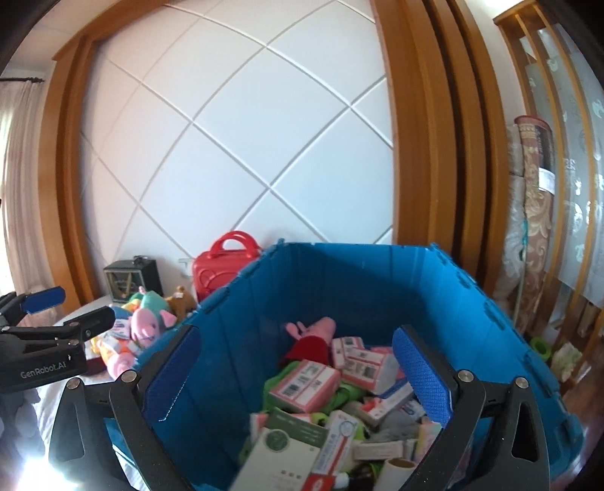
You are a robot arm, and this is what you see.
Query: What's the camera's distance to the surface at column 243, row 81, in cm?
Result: 66.4
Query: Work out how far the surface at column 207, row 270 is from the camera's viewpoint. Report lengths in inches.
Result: 27.1
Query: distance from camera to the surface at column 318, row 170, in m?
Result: 0.764
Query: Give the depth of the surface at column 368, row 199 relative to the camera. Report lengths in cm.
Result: 78.2
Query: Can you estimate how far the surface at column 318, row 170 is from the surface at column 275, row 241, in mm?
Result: 295
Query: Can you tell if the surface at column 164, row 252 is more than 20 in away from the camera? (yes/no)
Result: Yes.
